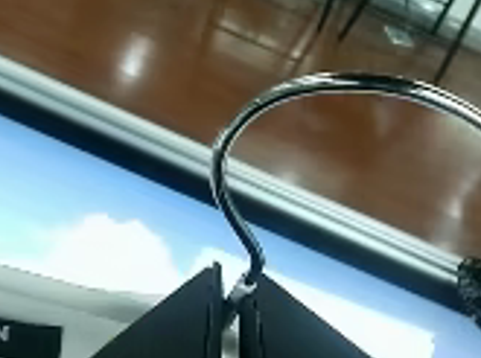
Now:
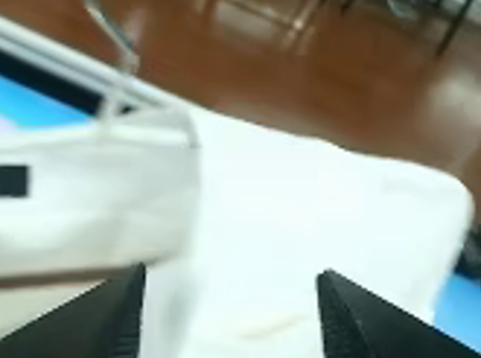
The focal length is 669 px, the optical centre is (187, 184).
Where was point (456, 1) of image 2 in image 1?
[452, 27]
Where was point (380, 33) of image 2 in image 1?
[377, 60]
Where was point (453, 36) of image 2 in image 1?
[450, 62]
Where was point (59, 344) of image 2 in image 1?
on the gripper
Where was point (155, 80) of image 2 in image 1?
[153, 110]
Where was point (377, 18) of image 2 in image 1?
[374, 46]
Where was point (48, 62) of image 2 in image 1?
[38, 101]
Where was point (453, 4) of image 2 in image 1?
[449, 30]
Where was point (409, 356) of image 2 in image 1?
on the gripper
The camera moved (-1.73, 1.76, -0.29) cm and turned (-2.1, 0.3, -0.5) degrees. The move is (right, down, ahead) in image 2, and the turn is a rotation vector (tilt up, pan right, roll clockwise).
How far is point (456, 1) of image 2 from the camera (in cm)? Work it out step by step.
Match in image 1: (452, 27)
Lens distortion: small
Without the rotation = (452, 27) rotated by (2.1, -0.3, 0.5) degrees = (452, 4)
Shift in x = 452 − 456 = -4 px, too small to triangulate
Estimated depth ≈ 351.7 cm
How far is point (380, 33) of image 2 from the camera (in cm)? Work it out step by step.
Match in image 1: (377, 60)
Lens distortion: small
Without the rotation = (377, 60) rotated by (2.1, -0.3, 0.5) degrees = (376, 36)
Shift in x = 376 − 380 = -4 px, too small to triangulate
Estimated depth ≈ 314.6 cm
